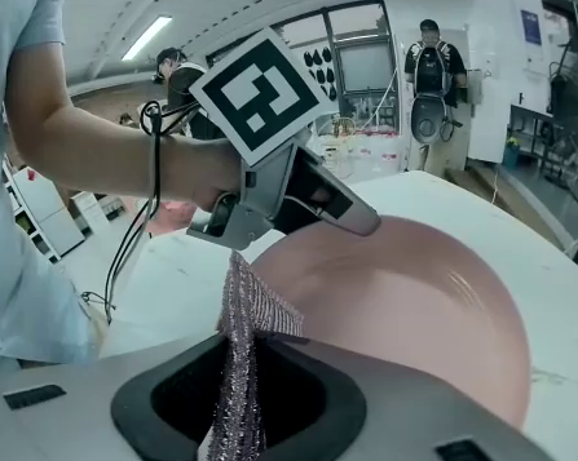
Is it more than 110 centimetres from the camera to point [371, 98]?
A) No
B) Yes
B) Yes
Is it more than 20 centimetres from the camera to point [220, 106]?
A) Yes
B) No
B) No
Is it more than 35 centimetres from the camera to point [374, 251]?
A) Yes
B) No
B) No
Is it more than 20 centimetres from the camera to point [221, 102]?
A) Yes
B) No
B) No
